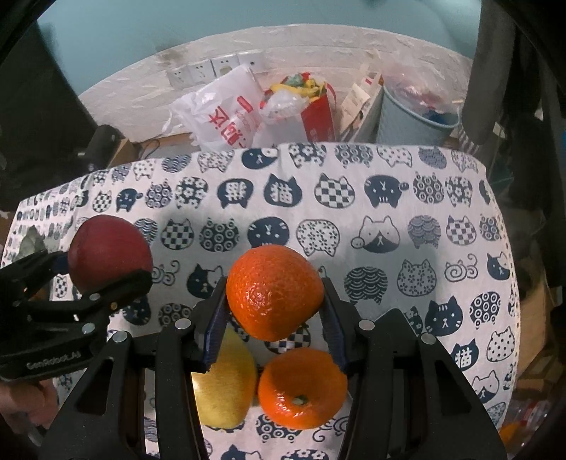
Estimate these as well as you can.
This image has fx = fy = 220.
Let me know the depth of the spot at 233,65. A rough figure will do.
0.54 m
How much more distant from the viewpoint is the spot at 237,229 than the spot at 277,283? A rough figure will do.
0.12 m
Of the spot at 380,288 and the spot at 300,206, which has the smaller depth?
the spot at 380,288
